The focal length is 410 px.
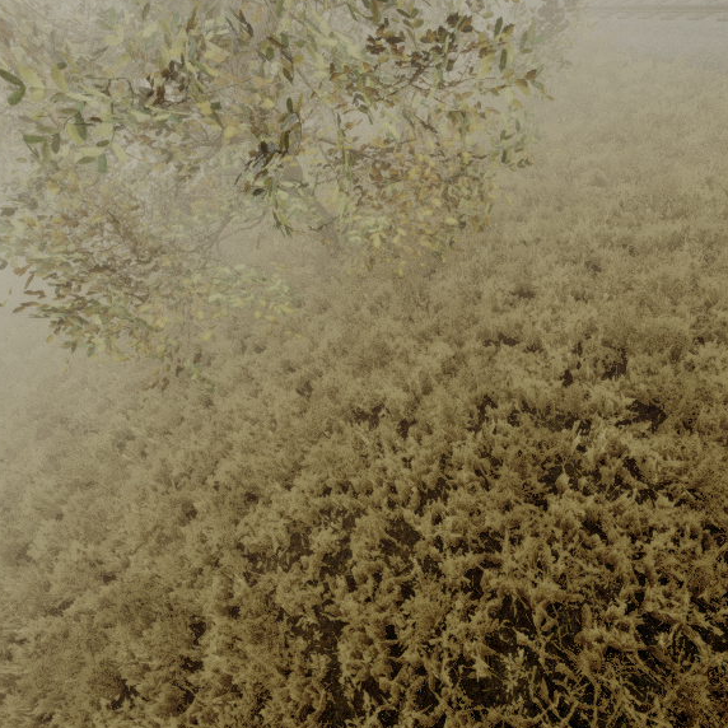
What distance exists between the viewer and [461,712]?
329 centimetres

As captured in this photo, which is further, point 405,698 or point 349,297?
point 349,297

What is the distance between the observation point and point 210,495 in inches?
225

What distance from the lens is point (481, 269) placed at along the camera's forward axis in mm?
7080

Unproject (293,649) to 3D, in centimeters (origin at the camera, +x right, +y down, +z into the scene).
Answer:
(-74, 300, 444)

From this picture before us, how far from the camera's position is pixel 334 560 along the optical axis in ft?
16.1

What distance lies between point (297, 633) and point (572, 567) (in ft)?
9.69

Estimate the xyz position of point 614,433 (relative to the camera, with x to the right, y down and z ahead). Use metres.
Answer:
(2.75, 0.75, 4.44)

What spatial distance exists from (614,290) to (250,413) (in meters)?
5.85

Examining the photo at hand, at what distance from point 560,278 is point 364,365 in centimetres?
336

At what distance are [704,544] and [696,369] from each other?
185 cm

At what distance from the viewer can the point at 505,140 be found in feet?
15.6

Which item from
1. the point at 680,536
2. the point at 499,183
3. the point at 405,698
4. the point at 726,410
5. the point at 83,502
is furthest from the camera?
the point at 499,183

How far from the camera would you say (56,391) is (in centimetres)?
882

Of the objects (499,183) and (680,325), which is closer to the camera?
(680,325)

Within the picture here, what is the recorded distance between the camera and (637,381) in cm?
479

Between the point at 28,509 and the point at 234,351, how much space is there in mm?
3972

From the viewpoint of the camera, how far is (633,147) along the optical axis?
8164 mm

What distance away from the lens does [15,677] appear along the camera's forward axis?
5.15 meters

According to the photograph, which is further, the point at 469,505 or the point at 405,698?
the point at 469,505

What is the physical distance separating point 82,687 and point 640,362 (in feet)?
23.0

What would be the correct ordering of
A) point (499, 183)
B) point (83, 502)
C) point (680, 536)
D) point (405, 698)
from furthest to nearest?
point (499, 183) > point (83, 502) > point (405, 698) > point (680, 536)

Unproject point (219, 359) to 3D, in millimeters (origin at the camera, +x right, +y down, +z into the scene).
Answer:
(-2747, -103, 7842)
